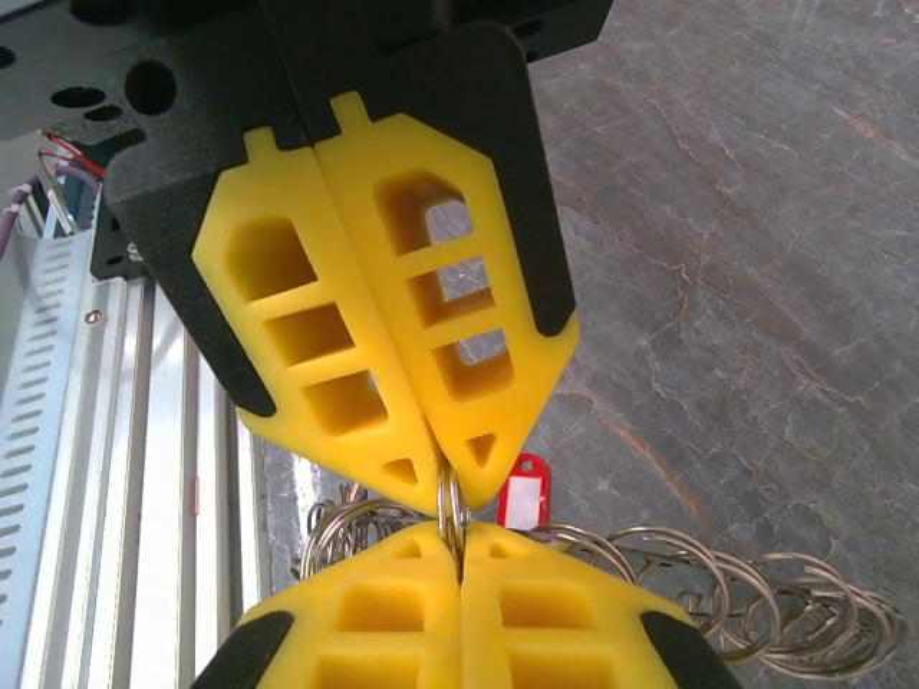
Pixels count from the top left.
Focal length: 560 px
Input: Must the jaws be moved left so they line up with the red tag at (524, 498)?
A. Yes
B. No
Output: B
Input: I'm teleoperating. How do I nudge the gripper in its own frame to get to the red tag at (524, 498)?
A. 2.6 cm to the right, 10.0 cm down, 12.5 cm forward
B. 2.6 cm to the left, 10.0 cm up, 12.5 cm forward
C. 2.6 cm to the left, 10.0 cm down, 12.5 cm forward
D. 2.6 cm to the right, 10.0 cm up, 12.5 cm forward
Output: A
